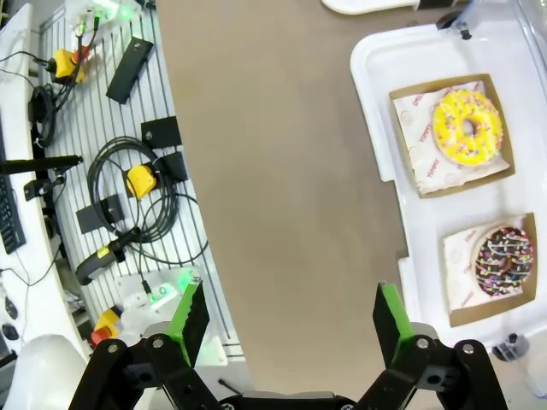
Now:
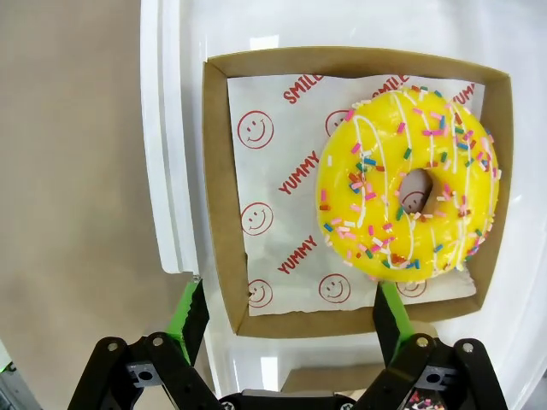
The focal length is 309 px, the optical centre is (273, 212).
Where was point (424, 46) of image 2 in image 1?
[455, 73]
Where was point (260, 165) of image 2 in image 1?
[410, 131]
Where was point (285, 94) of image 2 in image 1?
[413, 103]
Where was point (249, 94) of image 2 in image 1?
[401, 104]
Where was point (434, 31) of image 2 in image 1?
[457, 65]
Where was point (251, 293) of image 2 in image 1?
[419, 187]
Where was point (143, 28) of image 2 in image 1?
[358, 83]
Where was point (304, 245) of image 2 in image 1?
[434, 163]
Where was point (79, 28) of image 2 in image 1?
[308, 84]
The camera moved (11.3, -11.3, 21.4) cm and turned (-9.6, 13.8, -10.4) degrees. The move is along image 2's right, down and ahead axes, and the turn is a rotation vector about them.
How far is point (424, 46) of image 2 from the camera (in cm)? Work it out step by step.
Match in image 1: (455, 73)
Lens distortion: too large to triangulate
Depth by eye ≈ 13.1 cm
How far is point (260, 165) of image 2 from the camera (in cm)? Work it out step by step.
Match in image 1: (410, 131)
Lens distortion: too large to triangulate
Depth by eye ≈ 15.3 cm
